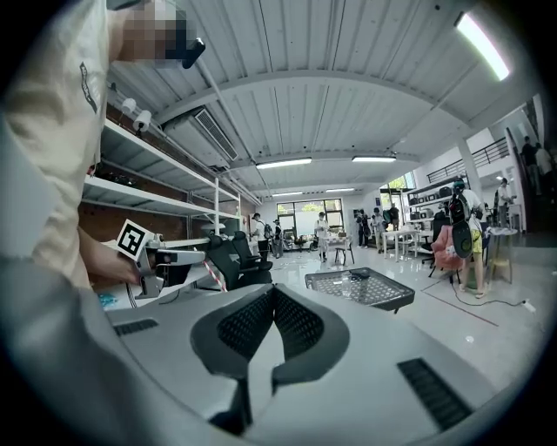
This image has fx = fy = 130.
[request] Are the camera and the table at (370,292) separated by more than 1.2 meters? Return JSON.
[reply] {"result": false}
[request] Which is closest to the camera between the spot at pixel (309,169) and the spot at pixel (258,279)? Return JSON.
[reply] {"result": "spot at pixel (258,279)"}
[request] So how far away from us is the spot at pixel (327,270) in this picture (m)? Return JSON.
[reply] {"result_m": 3.15}
